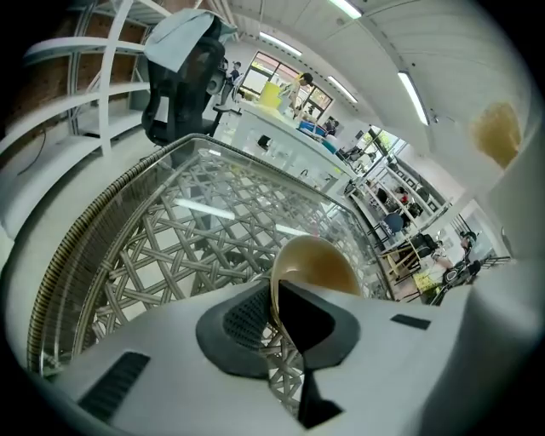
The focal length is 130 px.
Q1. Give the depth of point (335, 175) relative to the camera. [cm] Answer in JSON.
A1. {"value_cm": 56.0}

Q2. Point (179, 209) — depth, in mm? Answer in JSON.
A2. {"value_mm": 151}

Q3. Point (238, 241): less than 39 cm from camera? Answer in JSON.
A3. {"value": true}

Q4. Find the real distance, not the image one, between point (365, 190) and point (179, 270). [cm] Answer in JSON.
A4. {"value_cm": 431.3}

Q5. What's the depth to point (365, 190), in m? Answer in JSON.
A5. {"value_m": 3.262}

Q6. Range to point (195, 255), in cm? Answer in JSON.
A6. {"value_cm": 13.0}

